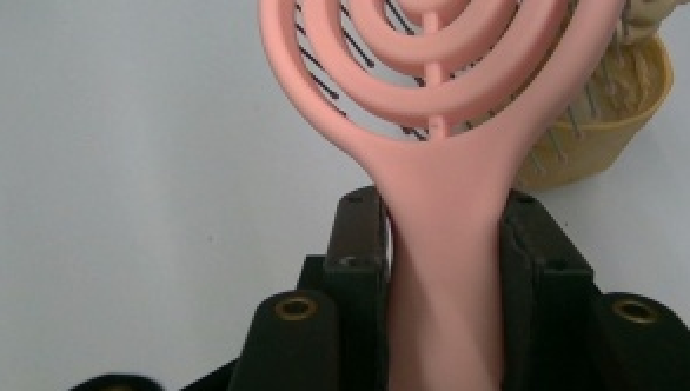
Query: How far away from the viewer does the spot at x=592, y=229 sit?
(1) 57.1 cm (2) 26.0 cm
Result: 2
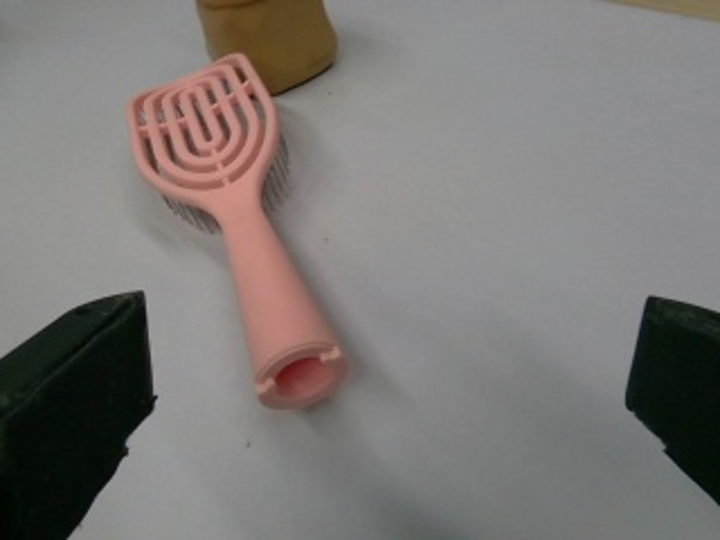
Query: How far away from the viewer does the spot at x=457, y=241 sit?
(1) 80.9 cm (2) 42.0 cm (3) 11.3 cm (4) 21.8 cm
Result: 4
